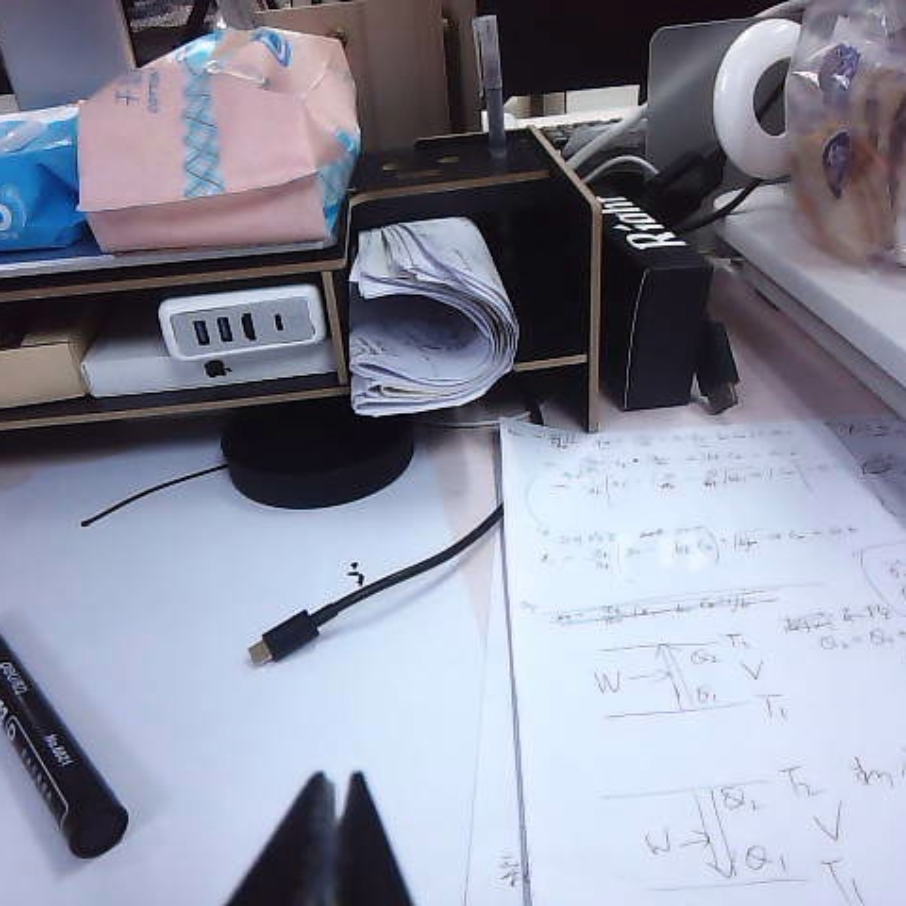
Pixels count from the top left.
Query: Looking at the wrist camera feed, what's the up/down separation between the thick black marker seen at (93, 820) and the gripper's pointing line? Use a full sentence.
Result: In the tool frame, the up-or-down offset from the tool line to the thick black marker seen at (93, 820) is 14.8 cm down.
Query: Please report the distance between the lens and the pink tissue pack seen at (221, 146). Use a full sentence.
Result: The camera's distance to the pink tissue pack seen at (221, 146) comes out to 38.2 cm.
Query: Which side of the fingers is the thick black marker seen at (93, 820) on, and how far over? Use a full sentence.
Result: Compared with the fingertips, the thick black marker seen at (93, 820) sits off to the side by 9.2 cm left.
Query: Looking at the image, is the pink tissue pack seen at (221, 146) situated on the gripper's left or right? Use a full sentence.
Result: To grasp the pink tissue pack seen at (221, 146), the jaws have to slide left.
